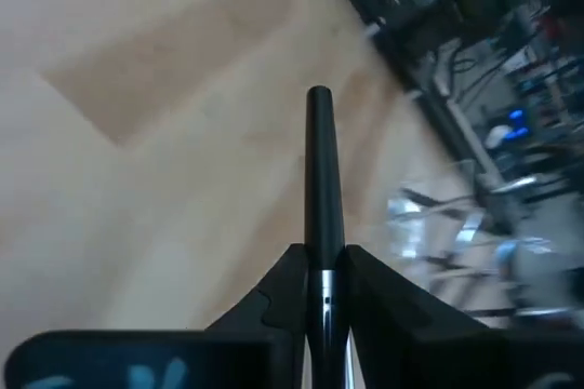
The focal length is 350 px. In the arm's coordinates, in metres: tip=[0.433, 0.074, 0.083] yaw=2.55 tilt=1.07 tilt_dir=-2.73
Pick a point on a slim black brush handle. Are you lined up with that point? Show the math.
Slim black brush handle: pixel (319, 185)
Going straight down, the gripper lands at: (173, 297)
Gap right in the picture ≈ -0.009 m (as if seen from straight overhead; perspective puts the point's pixel right of the landing spot)
Gap up in the picture ≈ 0.018 m
Picture right, in the arm's axes = (cos(yaw), sin(yaw)) = (cos(2.55), sin(2.55)) = (-0.830, 0.558)
Picture up, in the arm's axes = (-sin(yaw), cos(yaw)) = (-0.558, -0.830)
Move = gap right * picture right + gap up * picture up = -0.009 * (-0.830, 0.558) + 0.018 * (-0.558, -0.830) = (-0.003, -0.020) m
Target = tip + move = (0.433, 0.074) + (-0.003, -0.020) = (0.430, 0.054) m
Distance to move = sqrt((-0.003)^2 + (-0.020)^2) = 0.02022 m
Lined up (within 0.02 m)? 0.02022 >= 0.02, so no
